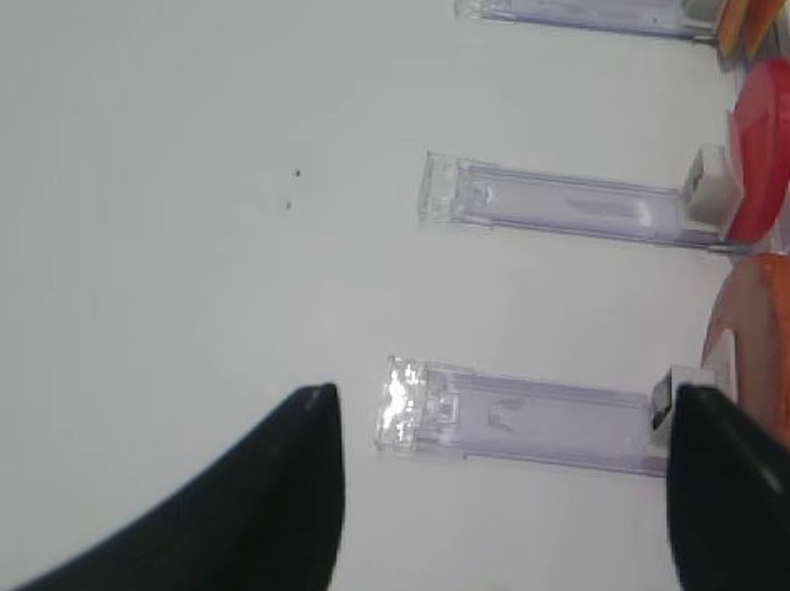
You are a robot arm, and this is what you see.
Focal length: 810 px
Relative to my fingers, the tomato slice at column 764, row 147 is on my right.
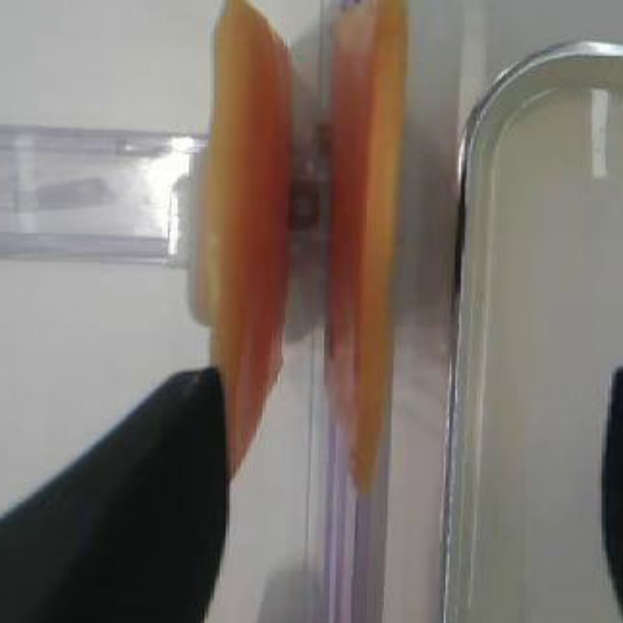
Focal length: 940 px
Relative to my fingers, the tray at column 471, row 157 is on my right.
